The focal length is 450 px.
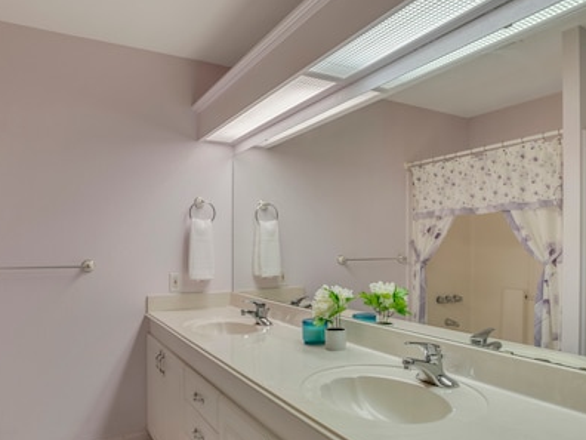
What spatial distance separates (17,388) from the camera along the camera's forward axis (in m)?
2.56

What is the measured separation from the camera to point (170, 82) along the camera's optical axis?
2.95m

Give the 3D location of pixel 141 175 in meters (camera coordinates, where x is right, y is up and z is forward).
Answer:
(-0.90, 0.26, 2.85)

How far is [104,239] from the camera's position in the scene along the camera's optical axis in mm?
2736

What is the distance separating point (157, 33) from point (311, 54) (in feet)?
4.31

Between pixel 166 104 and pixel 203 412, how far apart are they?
191cm

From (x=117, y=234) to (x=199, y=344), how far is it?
1155mm

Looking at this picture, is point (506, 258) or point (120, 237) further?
point (120, 237)

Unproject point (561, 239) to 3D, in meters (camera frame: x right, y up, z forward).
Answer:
(0.76, -0.05, 1.18)

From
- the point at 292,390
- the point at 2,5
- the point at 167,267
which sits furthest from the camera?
the point at 167,267

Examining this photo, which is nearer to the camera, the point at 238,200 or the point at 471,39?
the point at 471,39

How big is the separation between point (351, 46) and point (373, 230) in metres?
0.75

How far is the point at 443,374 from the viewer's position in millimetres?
1282

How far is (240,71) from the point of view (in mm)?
2324

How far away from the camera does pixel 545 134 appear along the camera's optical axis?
4.05ft

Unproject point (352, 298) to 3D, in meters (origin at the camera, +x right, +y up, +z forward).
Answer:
(0.26, -0.33, 1.87)

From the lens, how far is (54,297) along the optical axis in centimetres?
263

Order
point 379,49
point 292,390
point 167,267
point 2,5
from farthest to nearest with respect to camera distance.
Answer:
point 167,267, point 2,5, point 379,49, point 292,390

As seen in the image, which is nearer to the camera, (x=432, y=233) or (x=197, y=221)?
(x=432, y=233)

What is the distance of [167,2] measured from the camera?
2317mm

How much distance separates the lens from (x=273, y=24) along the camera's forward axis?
2481 mm

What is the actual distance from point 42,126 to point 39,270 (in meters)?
0.78

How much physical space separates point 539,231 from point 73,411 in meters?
2.65
